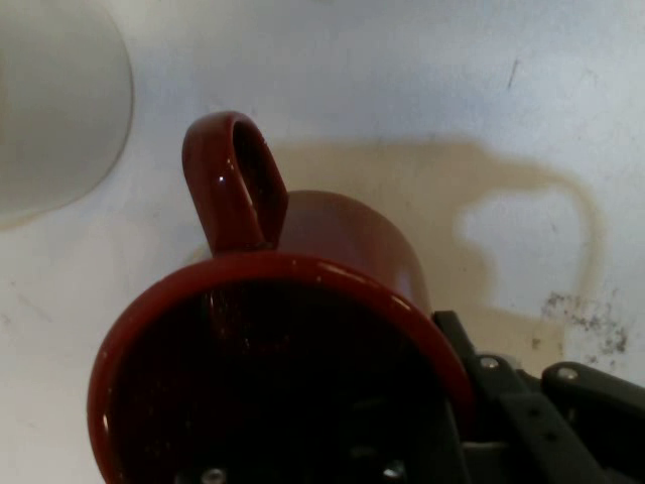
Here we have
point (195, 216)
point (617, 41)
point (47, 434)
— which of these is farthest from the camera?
point (47, 434)

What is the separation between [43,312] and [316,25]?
0.565ft

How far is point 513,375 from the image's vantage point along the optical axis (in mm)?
130

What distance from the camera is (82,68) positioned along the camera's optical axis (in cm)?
21.5

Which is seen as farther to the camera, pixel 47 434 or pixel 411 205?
pixel 47 434

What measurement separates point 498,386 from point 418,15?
15.3 cm

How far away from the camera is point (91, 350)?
27.4 cm

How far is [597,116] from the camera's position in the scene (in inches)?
8.80

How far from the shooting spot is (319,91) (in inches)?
9.40

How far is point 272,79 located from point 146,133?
0.190ft

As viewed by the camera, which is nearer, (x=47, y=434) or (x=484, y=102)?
(x=484, y=102)

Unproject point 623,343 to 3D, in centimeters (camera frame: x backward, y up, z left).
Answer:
(-23.5, -3.9, -11.5)

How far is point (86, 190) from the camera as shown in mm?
257

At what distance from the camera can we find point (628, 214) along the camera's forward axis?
22.7 cm

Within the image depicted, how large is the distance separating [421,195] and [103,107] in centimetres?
12.6

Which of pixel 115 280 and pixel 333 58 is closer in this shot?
pixel 333 58

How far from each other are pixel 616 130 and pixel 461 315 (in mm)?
89

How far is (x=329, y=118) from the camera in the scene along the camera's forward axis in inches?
9.44

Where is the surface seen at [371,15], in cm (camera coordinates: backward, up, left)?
(-23.1, 8.5, -1.8)

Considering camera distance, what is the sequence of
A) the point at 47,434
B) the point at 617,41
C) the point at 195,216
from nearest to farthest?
the point at 617,41 < the point at 195,216 < the point at 47,434

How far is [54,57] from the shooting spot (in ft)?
0.64

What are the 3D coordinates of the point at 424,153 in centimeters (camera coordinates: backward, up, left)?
(-23.6, 3.4, -3.9)
